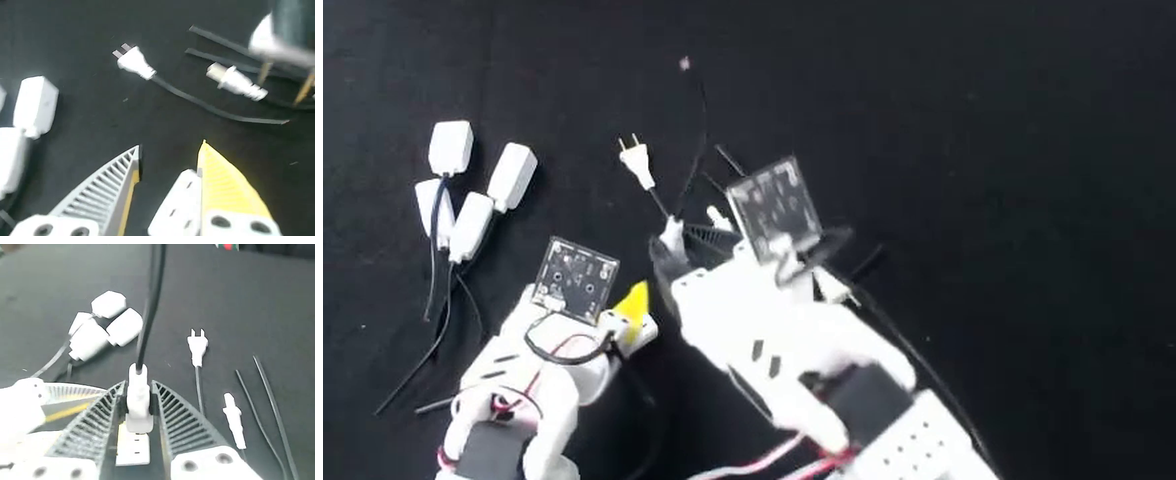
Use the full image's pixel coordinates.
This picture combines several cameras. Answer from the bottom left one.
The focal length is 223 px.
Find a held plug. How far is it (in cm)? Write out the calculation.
Location: (138, 404)
Edges: (126, 398), (149, 398)
Size in the image = 149 − 126 = 23 px
Actual size ≈ 1.2 cm
Distance from the camera = focal length × actual size / size in the image = 223 × 1.2 / 23 = 11.6 cm
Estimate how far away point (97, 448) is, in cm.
8.3
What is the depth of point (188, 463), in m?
0.077
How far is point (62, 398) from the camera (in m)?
0.176
